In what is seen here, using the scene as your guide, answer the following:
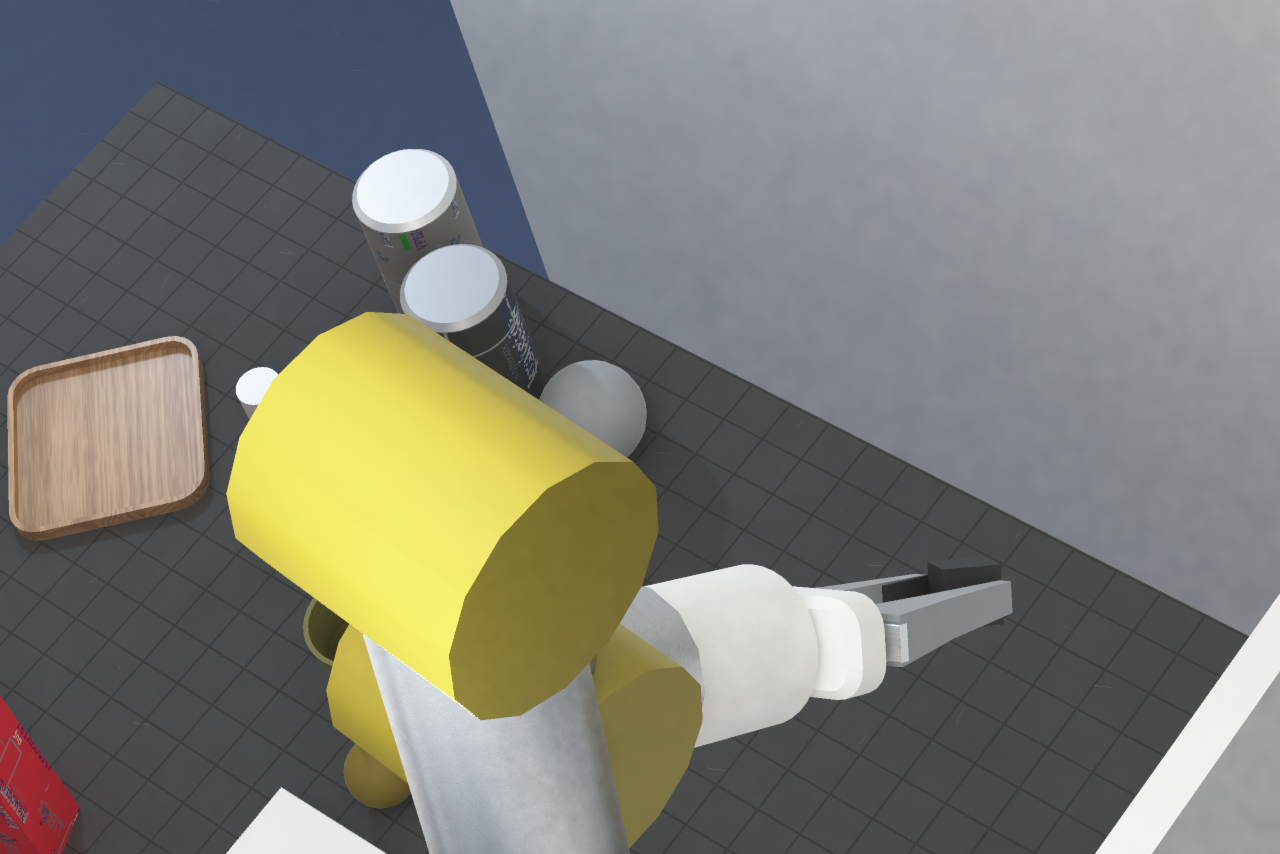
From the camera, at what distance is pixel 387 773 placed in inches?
70.06

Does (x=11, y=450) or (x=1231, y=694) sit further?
(x=11, y=450)

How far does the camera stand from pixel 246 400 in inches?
77.59

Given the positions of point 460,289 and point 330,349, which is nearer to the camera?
point 330,349

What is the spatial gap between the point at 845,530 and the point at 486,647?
81.9cm

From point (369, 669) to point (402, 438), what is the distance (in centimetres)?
20.4

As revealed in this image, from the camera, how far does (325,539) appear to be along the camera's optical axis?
1070 millimetres

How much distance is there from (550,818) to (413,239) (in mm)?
769

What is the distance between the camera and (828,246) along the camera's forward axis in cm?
234.6

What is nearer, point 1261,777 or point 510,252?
point 1261,777

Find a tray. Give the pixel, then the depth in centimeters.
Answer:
(107, 438), 200.1 centimeters

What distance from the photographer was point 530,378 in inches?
75.57

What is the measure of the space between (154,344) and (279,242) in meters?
0.111

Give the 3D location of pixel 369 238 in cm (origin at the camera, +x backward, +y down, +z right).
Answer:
(-192.4, -11.6, -16.7)

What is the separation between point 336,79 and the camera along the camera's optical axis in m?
3.422

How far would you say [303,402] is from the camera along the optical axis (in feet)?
3.537

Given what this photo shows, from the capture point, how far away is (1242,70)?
184.3 cm

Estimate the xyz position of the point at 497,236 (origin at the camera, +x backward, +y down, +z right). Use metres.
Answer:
(-3.251, -0.198, -0.148)
